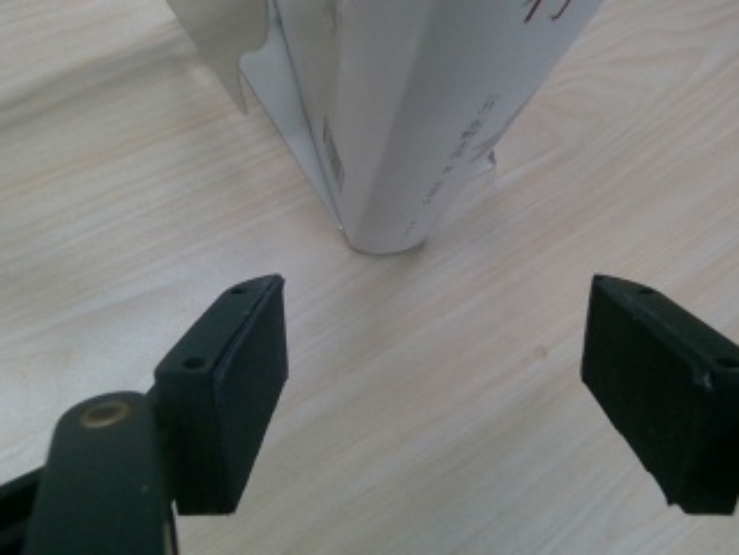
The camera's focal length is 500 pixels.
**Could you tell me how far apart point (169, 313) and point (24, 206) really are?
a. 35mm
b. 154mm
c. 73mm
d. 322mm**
c. 73mm

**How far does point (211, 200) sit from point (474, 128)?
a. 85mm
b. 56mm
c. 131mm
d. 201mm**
c. 131mm

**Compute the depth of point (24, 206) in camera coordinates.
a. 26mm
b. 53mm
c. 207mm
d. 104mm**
c. 207mm

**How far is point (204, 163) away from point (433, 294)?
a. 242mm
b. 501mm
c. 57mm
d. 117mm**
d. 117mm

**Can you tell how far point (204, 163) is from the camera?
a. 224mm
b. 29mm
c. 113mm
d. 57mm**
a. 224mm

